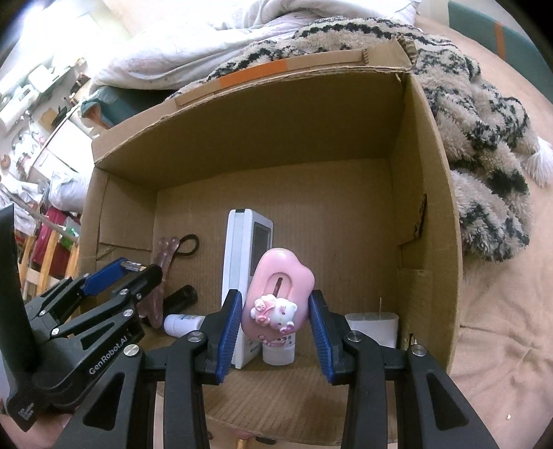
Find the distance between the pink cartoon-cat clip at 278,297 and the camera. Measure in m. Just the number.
0.102
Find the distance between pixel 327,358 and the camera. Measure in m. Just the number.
0.064
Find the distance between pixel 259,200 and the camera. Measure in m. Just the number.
0.203
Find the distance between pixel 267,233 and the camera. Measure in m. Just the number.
0.181
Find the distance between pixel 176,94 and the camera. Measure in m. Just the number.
0.334
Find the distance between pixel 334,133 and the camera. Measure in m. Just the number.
0.146
